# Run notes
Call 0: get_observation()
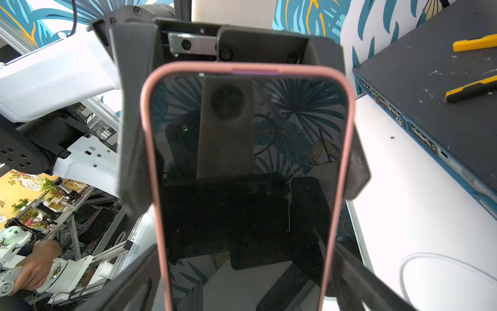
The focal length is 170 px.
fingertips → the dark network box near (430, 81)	420 mm
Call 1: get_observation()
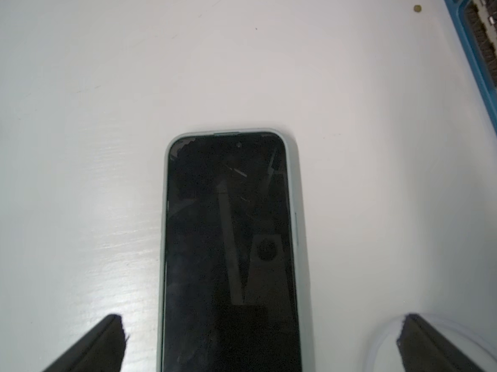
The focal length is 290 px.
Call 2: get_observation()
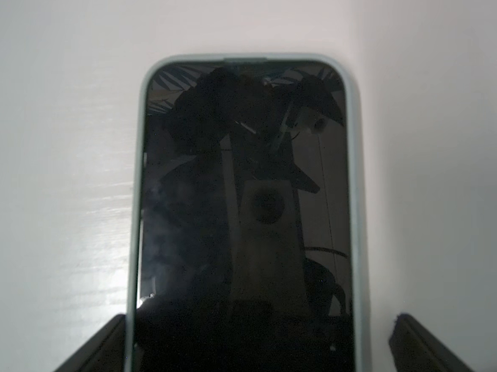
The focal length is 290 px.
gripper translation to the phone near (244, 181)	7 mm to the left, 40 mm up, 22 mm forward
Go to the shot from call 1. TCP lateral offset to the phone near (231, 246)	17 mm to the left
